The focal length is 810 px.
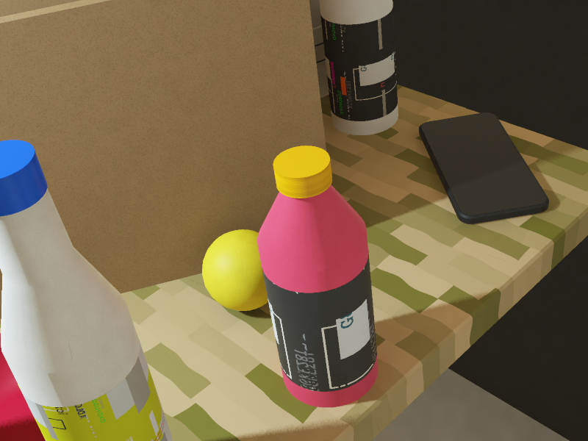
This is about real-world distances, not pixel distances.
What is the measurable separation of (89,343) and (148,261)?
23.8 centimetres

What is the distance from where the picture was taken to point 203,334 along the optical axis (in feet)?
1.837

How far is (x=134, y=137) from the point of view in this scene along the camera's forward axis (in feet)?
1.749

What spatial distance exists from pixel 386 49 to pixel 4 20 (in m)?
0.336

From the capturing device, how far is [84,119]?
51.7 cm

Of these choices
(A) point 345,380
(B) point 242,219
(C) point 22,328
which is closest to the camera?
(C) point 22,328

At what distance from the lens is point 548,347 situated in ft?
3.960

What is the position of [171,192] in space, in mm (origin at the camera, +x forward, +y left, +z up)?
(565, 85, 19)

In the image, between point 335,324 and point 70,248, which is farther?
point 335,324

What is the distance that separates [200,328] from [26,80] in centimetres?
20.1

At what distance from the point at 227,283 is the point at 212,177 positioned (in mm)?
78

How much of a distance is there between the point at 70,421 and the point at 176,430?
13.0 cm

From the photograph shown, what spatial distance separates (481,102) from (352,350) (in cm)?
66.6

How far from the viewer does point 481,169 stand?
0.660 m

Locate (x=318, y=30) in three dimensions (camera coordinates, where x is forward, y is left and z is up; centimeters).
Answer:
(75.5, -2.3, 17.7)

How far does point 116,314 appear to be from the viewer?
371mm

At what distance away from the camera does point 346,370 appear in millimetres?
479

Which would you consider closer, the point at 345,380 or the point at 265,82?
the point at 345,380

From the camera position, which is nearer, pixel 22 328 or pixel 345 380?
pixel 22 328

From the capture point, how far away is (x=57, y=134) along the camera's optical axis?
0.519 meters

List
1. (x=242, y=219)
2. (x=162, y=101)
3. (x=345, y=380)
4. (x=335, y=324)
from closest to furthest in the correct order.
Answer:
(x=335, y=324)
(x=345, y=380)
(x=162, y=101)
(x=242, y=219)

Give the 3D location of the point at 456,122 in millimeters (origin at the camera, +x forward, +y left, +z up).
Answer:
(722, -145, 88)

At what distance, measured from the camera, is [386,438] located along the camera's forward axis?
132.9cm
